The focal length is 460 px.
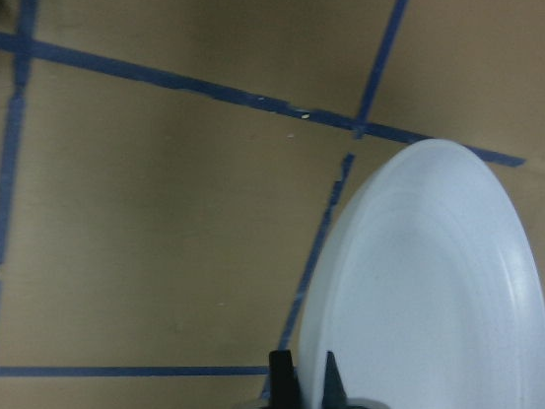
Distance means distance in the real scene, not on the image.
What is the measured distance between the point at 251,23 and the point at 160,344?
264 millimetres

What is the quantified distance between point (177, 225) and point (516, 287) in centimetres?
23.1

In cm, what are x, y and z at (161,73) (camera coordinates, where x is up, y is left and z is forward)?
(8.7, 7.4, 30.5)

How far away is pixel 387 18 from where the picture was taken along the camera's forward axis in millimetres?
354

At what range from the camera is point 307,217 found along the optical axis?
1.284ft

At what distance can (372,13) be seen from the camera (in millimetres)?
348

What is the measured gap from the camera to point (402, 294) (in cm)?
23.9

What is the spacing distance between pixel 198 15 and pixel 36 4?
3.77 inches

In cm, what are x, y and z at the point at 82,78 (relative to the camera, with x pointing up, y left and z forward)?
(8.0, 12.0, 28.9)

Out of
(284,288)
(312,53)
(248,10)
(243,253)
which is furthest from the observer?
(284,288)

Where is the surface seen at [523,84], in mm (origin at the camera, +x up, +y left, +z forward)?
(111, -231, 427)

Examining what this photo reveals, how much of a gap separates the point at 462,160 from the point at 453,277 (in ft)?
0.212

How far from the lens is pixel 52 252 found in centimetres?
32.0

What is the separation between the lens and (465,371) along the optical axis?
0.811ft

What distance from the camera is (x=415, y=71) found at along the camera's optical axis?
0.380m

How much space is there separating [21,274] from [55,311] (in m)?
0.039

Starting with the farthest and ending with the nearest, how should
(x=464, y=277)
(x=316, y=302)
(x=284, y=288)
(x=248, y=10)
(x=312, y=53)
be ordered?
(x=284, y=288) → (x=312, y=53) → (x=248, y=10) → (x=464, y=277) → (x=316, y=302)

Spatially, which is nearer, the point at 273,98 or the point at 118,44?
the point at 118,44

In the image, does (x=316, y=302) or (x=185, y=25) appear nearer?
(x=316, y=302)

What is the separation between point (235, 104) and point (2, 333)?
0.237 meters

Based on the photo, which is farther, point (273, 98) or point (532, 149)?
point (532, 149)

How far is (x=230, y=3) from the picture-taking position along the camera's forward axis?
307 millimetres

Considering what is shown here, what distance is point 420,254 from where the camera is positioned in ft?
0.786
